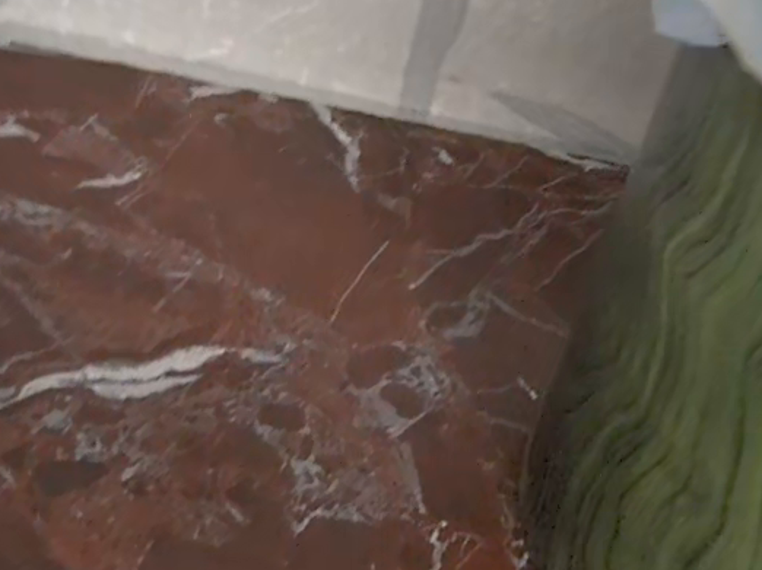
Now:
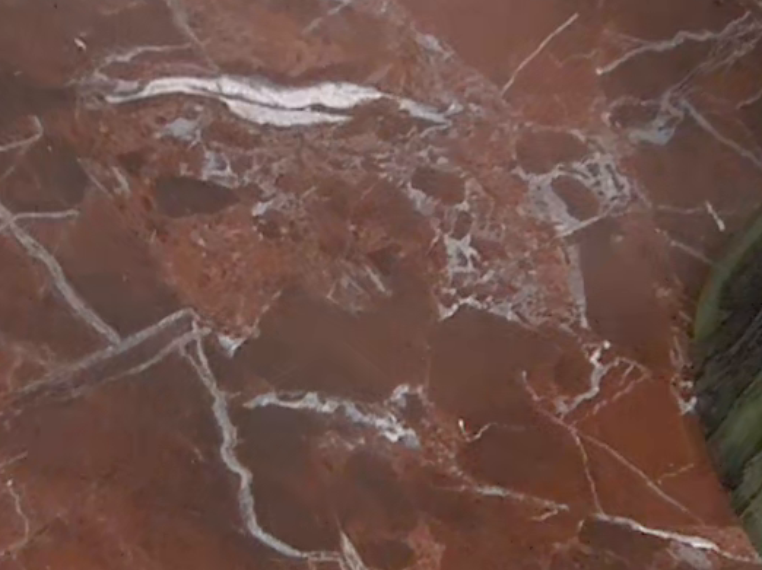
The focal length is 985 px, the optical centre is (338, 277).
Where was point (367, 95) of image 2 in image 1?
[212, 353]
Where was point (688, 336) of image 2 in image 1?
[514, 500]
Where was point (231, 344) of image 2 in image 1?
out of view
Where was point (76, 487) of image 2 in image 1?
out of view
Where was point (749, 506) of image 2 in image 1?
out of view
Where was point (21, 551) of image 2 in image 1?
out of view
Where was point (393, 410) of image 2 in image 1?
out of view
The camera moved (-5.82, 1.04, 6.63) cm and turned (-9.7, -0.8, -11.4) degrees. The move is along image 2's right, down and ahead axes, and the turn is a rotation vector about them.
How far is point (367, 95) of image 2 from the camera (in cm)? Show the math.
In image 1: (212, 353)
Lens distortion: small, but non-square pixels can throw off triangulation
Estimated depth ≈ 36.6 cm
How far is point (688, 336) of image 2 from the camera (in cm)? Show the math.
In image 1: (514, 500)
Lens distortion: small, but non-square pixels can throw off triangulation
Estimated depth ≈ 35.4 cm
